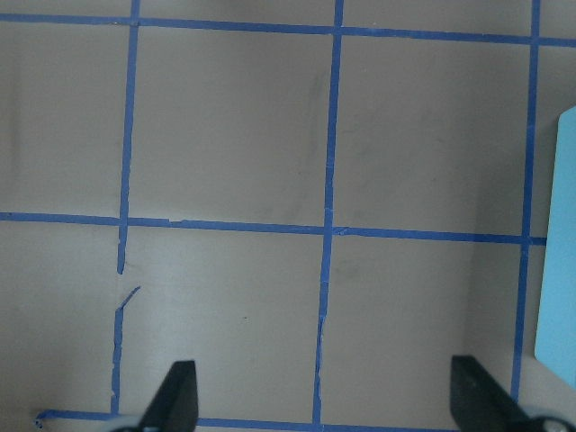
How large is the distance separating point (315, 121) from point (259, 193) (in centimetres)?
11.0

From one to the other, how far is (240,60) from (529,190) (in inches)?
15.03

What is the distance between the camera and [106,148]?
502 mm

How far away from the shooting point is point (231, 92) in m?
0.500

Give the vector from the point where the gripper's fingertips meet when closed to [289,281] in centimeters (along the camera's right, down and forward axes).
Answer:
(-1.6, 2.3, 34.5)

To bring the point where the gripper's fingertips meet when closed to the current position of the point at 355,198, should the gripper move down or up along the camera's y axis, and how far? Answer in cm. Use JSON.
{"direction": "up", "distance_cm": 7.8}

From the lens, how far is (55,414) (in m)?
0.509

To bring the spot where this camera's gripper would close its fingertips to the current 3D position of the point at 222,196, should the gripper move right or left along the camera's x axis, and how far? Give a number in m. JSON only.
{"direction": "left", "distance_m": 0.096}

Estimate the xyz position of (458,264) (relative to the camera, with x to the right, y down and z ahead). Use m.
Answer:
(0.200, 0.062, 0.504)

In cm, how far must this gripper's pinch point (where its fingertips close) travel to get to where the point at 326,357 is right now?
36.7

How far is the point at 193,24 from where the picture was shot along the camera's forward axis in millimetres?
499

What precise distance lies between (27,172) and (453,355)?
0.563m

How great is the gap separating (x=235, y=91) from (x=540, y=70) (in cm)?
36.8

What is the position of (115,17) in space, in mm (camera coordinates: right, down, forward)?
(-214, -235, 498)

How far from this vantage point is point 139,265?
0.505 meters

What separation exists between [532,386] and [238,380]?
361 millimetres

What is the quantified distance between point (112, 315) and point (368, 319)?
0.312 metres

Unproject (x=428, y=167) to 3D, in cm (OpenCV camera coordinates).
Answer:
(16.3, -5.5, 50.1)

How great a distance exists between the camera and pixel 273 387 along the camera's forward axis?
1.665 feet

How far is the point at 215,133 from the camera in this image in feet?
1.644

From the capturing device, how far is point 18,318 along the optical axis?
506mm

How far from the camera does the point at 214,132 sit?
0.501 metres
